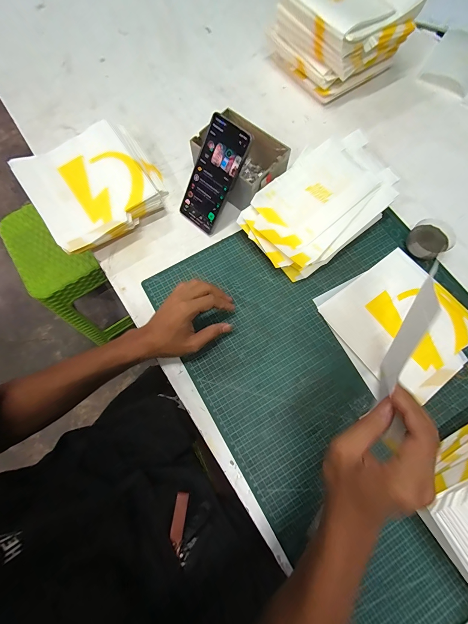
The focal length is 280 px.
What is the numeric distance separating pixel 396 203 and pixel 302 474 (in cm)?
47.8

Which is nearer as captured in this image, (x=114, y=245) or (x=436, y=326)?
(x=436, y=326)

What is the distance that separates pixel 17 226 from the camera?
77.4 centimetres

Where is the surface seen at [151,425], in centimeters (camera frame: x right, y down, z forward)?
(-14.5, 20.0, 50.2)

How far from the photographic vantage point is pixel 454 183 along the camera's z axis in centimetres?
53.8

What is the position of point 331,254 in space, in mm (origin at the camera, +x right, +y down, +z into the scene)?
(154, -92, 452)

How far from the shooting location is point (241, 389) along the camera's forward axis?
1.376 feet

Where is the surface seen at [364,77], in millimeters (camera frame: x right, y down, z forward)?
(271, -488, 593)

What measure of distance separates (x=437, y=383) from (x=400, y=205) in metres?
0.312

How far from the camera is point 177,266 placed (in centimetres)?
48.2

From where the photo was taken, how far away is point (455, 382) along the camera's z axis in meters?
0.422

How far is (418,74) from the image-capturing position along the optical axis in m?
0.623

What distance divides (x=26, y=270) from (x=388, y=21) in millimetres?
948

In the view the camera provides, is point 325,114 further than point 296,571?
Yes

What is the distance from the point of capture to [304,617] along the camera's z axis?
0.261 meters

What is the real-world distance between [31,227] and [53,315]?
549 millimetres

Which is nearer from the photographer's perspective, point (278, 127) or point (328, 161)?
point (328, 161)

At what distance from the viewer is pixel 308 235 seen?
17.60 inches

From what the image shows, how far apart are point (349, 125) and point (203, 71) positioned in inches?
13.24

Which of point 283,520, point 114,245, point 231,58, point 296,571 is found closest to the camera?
point 296,571

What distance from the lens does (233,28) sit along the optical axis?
68.6cm

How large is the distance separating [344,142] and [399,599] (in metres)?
0.648

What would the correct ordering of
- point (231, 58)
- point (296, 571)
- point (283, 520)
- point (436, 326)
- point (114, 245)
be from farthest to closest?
point (231, 58), point (114, 245), point (436, 326), point (283, 520), point (296, 571)
